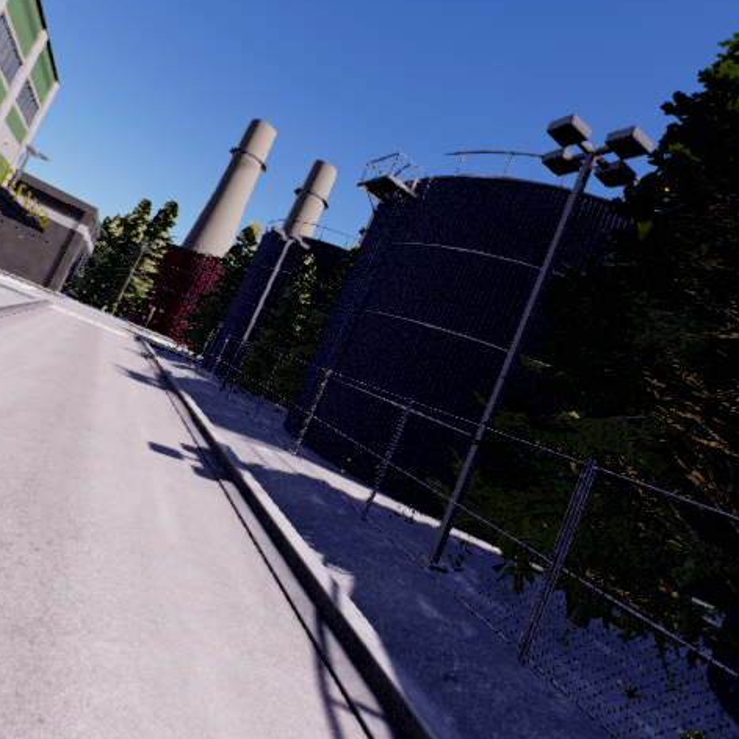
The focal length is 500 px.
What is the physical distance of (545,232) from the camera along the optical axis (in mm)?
17482

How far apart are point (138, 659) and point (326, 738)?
5.64 ft

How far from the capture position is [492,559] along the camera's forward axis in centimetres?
1430

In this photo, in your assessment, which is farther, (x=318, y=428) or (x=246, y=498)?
(x=318, y=428)

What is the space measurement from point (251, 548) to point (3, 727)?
463 centimetres

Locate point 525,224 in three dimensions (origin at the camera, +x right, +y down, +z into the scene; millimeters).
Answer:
(5519, -5205, 17722)

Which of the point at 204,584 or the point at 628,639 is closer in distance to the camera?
the point at 204,584

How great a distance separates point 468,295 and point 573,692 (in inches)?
511

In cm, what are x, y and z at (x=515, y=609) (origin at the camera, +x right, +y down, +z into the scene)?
(290, 474, 1038)

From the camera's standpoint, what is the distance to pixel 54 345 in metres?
19.0

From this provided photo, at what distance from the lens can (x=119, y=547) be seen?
601cm

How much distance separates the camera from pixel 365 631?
6.02 meters

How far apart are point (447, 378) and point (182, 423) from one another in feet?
28.9

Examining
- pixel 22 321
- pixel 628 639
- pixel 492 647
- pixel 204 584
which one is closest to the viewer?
pixel 204 584

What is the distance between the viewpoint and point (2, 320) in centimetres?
1963

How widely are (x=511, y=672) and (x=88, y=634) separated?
218 inches

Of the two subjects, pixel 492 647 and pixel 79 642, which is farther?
pixel 492 647

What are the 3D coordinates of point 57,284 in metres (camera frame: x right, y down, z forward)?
(-36.38, -10.07, 56.63)

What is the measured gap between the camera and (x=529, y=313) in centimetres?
1114

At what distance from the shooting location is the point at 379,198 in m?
21.7

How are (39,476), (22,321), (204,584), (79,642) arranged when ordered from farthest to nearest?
(22,321) > (39,476) > (204,584) > (79,642)

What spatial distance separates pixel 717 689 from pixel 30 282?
63654 mm

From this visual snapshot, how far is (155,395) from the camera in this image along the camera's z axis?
58.3ft
